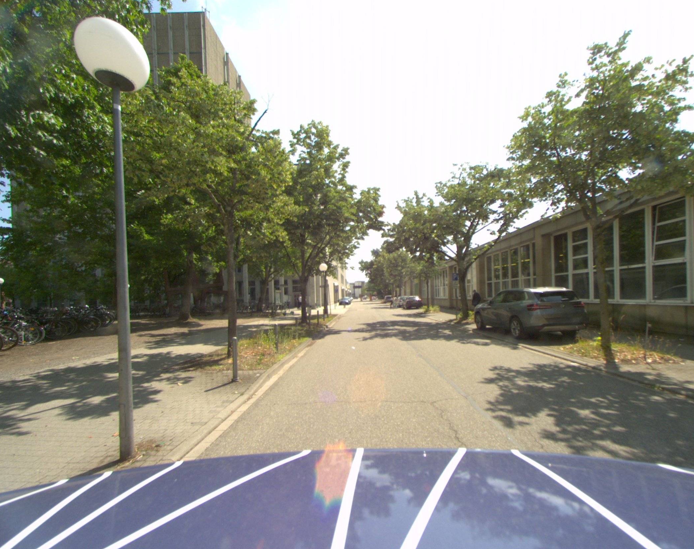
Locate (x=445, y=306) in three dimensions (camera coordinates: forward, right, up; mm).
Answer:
(31810, 10671, -3450)

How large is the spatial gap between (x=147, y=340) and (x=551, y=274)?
17412 millimetres

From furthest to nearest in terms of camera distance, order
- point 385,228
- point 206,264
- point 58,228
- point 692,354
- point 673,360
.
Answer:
point 58,228, point 206,264, point 385,228, point 692,354, point 673,360

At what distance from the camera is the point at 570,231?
12.7m

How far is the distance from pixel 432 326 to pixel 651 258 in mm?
8944

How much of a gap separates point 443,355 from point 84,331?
17494 mm

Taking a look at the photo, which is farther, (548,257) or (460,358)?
(548,257)

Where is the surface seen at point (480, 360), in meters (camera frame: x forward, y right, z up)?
(7.26, 3.38, -2.15)

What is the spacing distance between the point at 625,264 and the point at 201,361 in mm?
13976

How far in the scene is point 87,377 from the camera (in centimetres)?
633

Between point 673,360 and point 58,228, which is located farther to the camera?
point 58,228

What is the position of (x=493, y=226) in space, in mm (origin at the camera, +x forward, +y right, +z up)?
(13490, 6668, 2135)

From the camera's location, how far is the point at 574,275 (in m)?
12.3

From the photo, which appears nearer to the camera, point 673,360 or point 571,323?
point 673,360

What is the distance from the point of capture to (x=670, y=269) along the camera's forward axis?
859cm

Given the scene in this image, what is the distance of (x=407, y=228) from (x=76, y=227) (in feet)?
88.2

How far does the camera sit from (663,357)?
6.61 metres

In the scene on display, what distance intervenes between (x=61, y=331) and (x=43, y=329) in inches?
49.9

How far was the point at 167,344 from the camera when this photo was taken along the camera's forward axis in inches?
432

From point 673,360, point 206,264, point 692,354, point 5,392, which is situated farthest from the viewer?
point 206,264

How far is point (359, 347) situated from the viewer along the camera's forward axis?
9.84 meters

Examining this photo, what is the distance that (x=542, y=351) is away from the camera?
25.9 ft

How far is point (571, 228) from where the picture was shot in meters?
11.9
